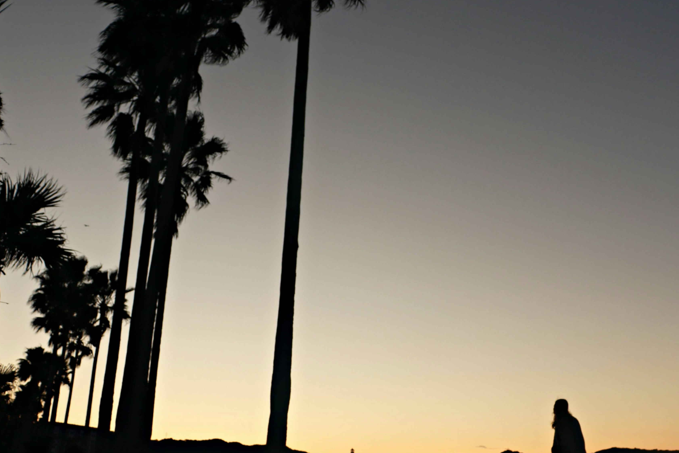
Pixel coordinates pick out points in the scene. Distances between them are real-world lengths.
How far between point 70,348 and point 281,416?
125 feet

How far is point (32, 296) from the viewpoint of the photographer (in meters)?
43.2

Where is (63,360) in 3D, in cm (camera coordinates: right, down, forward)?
(-1754, 853, 4295)

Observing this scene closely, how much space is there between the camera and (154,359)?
21.4 metres

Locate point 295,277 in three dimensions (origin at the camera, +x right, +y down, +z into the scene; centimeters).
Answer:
(-87, 101, 1332)

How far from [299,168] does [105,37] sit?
9349 mm

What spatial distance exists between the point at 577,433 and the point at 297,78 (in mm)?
9952

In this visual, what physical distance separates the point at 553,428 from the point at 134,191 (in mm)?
17072

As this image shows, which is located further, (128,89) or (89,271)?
(89,271)

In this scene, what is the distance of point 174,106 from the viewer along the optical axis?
67.2ft

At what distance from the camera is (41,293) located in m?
42.6

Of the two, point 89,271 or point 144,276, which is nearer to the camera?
point 144,276

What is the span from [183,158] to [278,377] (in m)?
12.6

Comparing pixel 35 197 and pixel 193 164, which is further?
pixel 193 164

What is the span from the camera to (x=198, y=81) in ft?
68.2

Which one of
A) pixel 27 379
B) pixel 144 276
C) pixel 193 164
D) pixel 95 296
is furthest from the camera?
pixel 27 379

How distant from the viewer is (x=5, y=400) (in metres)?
40.6

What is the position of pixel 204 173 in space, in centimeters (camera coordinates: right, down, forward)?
(-467, -184, 2344)

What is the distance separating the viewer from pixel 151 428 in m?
19.0

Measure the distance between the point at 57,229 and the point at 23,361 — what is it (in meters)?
45.1

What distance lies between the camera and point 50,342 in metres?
44.7

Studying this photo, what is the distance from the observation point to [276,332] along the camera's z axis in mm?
13017

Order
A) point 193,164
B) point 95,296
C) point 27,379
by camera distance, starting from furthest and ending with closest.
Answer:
point 27,379
point 95,296
point 193,164
